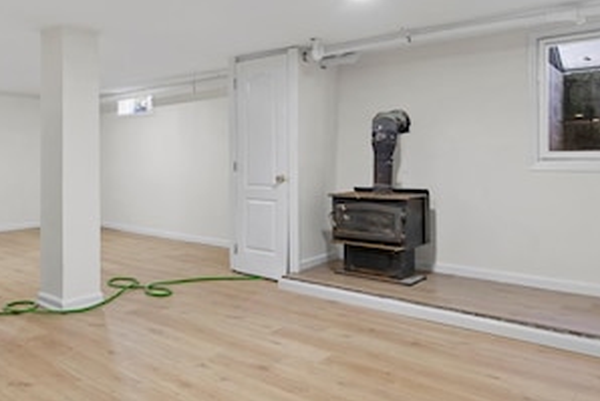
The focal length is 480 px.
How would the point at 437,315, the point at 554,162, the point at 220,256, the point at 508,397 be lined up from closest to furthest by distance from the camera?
the point at 508,397
the point at 437,315
the point at 554,162
the point at 220,256

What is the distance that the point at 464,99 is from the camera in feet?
17.1

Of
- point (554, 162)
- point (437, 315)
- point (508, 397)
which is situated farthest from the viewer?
point (554, 162)

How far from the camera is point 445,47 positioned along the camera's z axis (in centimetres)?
523

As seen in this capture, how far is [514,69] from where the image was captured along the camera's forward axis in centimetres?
499

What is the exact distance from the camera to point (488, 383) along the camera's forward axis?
10.2ft

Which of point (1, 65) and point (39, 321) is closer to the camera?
point (39, 321)

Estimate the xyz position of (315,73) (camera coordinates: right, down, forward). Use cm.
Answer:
(9, -141, 533)

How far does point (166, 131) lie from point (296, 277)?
3.56 meters

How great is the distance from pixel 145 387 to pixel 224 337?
2.98 feet

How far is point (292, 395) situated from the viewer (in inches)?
107

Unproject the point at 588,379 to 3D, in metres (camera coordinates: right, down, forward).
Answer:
(1.55, 0.99, 3.32)

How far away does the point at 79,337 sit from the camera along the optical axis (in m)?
3.21

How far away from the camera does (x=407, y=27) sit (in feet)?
15.0

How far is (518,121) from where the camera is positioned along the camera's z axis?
5.02 meters

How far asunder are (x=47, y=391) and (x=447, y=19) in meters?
4.10

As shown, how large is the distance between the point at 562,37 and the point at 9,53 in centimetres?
535

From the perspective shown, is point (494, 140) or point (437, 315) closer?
point (437, 315)

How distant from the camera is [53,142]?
11.7 ft

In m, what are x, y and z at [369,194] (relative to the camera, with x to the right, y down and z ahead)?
(0.59, -0.09, 5.05)

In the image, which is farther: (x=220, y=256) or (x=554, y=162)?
(x=220, y=256)

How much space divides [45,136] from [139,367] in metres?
2.08

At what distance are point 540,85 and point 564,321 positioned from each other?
6.91 ft
